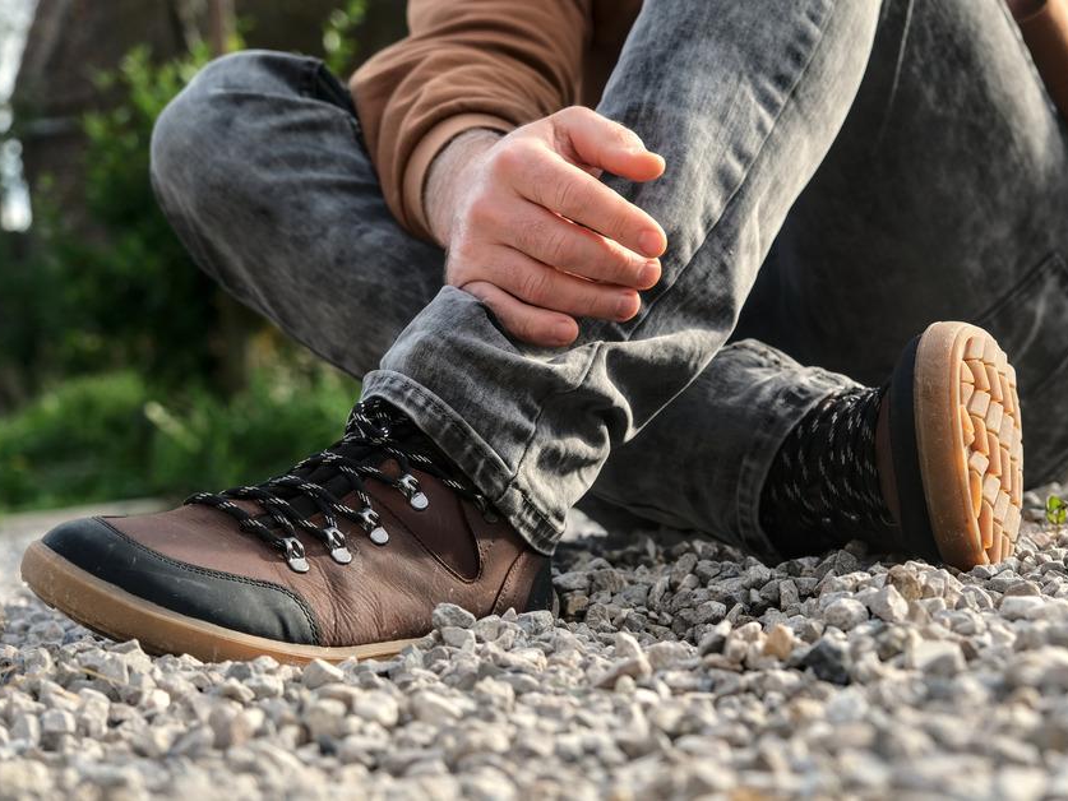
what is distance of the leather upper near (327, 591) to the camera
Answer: Roughly 97 centimetres.
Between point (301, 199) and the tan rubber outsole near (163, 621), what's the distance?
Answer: 35 centimetres or so.
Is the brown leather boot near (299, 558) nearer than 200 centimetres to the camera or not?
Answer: Yes.
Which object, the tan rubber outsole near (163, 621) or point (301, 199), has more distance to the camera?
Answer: Farther: point (301, 199)
